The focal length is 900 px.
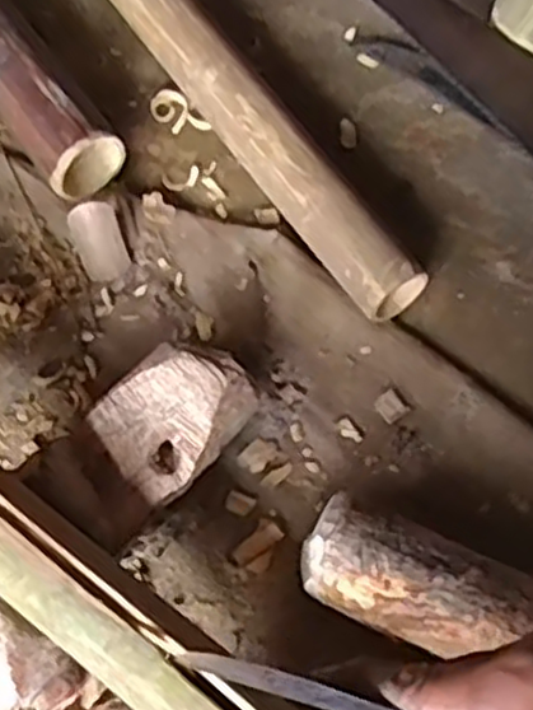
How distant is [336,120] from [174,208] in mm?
143

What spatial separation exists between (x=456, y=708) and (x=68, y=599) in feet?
0.640

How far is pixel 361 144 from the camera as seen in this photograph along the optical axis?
2.191 feet

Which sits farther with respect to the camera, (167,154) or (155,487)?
(167,154)

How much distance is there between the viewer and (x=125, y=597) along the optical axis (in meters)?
0.448

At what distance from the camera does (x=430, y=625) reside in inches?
19.21

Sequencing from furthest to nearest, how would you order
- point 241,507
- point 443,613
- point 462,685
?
point 241,507 > point 443,613 > point 462,685

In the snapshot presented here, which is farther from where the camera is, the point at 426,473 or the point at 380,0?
the point at 380,0

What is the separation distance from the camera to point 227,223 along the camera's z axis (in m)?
0.625

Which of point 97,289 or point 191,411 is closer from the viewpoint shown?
point 191,411

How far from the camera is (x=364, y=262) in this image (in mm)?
585

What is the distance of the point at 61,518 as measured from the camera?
1.550 ft

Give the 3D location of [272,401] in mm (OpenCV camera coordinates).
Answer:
(4, 31, 582)

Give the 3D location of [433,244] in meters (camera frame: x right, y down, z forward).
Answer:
(0.118, -0.078, 0.654)

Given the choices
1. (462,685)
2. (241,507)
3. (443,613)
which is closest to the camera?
(462,685)

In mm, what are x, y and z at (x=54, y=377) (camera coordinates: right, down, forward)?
(-139, 15, 579)

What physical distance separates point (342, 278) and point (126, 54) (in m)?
0.250

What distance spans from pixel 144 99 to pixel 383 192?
0.625 ft

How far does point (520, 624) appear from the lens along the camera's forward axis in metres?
0.483

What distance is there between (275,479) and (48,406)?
15.3 centimetres

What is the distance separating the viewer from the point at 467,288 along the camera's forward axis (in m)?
0.635

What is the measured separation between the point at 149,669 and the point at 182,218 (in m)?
0.316

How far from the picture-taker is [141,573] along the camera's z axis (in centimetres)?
53.4
